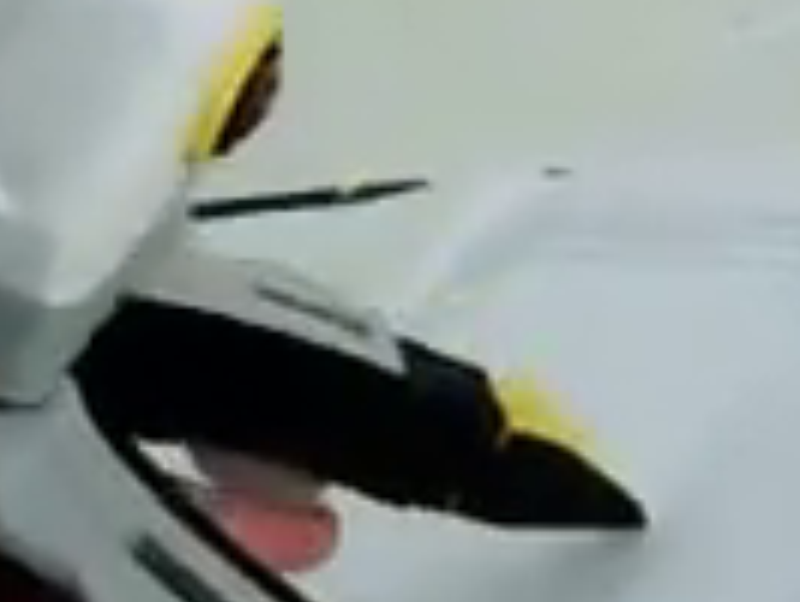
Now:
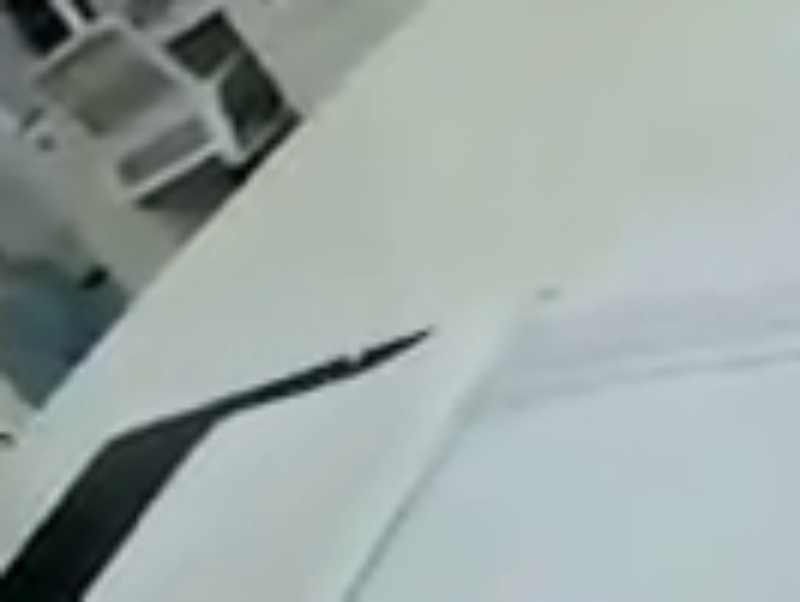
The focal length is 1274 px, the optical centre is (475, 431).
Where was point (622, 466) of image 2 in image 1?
[621, 315]
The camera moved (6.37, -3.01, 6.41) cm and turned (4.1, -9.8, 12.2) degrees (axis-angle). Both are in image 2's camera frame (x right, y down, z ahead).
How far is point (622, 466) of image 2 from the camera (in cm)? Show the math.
Match in image 1: (621, 315)
Lens distortion: small
Corrected for the turn = (621, 315) rotated by (-4.1, 9.8, -12.2) degrees = (826, 351)
Disparity in x = 826 - 622 = 204 px
Pixels from centre = 826 - 475 = 351 px
Depth = (focal length * move right - pixels from centre * move ahead) / disparity = (1274 * 6.37 - 351 * 6.41) / 204 = (8115.38 - 2249.91) / 204 = 5865.47 / 204 = 28.8 cm
